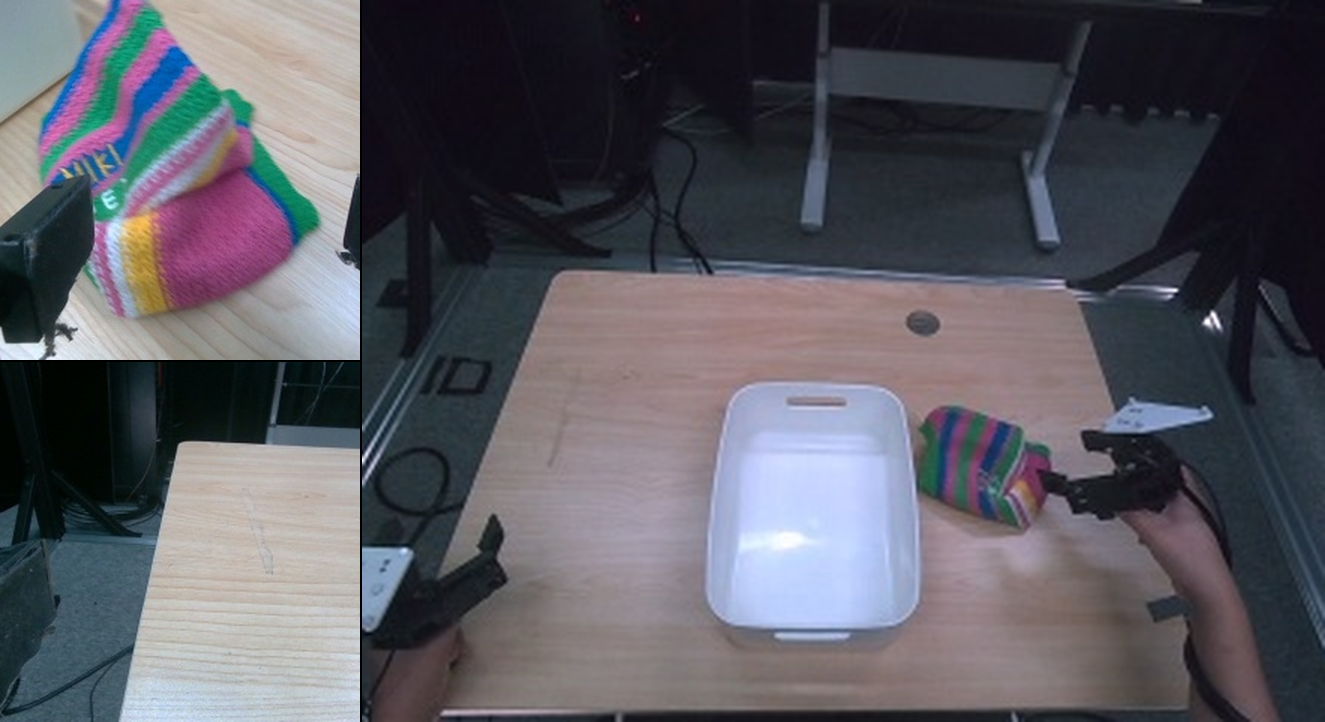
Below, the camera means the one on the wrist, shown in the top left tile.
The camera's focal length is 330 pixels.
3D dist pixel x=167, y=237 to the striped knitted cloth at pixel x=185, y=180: 2.8 cm
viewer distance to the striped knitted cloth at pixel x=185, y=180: 14.2 cm
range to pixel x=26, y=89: 23.3 cm
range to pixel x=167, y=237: 14.8 cm
